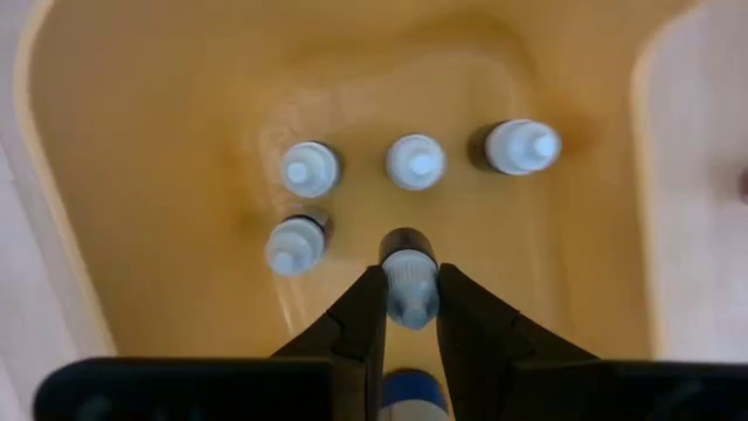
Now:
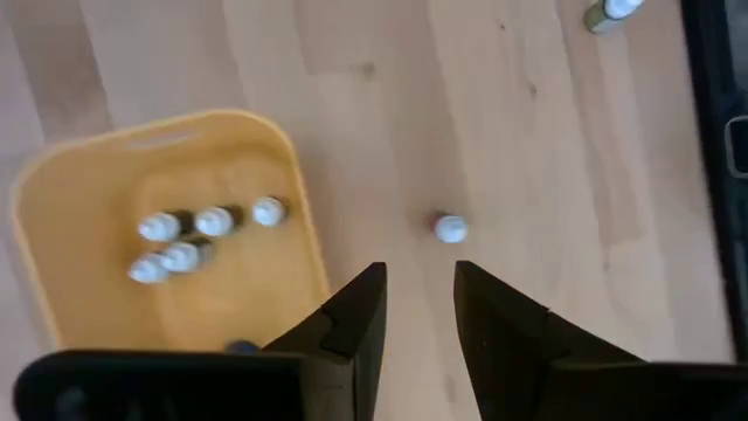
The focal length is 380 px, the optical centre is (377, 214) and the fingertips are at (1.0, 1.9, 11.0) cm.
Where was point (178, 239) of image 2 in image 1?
[331, 193]
